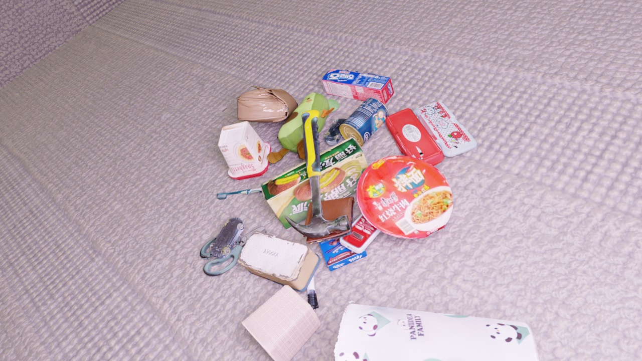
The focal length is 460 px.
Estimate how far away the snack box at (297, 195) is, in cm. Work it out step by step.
Edges: (270, 208), (365, 158)
Physical size ~ 24.4 cm
Apparent size = sqrt((365 - 270)**2 + (208 - 158)**2) = 107 px
Distance = focal length * physical size / apparent size = 460 * 24.4 / 107 = 104.9 cm
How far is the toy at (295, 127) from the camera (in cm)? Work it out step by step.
Edges: (322, 94), (275, 163)
Physical size ~ 21.9 cm
Apparent size = sqrt((322 - 275)**2 + (163 - 94)**2) = 83 px
Distance = focal length * physical size / apparent size = 460 * 21.9 / 83 = 121.4 cm
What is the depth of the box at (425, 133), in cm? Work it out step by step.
Edges: (398, 147), (458, 121)
Physical size ~ 15.6 cm
Apparent size = sqrt((458 - 398)**2 + (147 - 121)**2) = 65 px
Distance = focal length * physical size / apparent size = 460 * 15.6 / 65 = 110.4 cm
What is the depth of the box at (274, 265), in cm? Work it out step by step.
Edges: (243, 246), (314, 272)
Physical size ~ 15.8 cm
Apparent size = sqrt((314 - 243)**2 + (272 - 246)**2) = 76 px
Distance = focal length * physical size / apparent size = 460 * 15.8 / 76 = 95.6 cm
